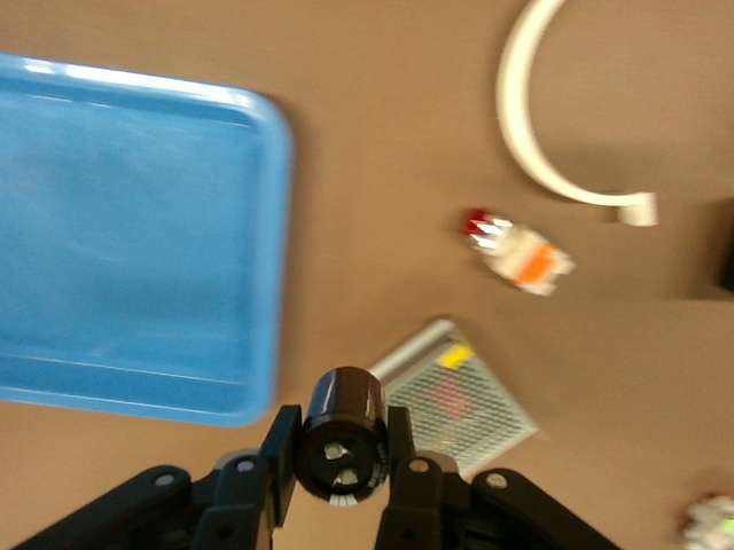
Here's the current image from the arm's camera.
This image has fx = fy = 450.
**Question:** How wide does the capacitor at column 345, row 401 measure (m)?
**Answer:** About 0.027 meters, judging by the image.

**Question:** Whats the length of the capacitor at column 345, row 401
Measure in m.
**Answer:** I make the capacitor at column 345, row 401 about 0.050 meters.

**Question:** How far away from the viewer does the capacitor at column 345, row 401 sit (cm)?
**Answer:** It's 14.9 centimeters away.

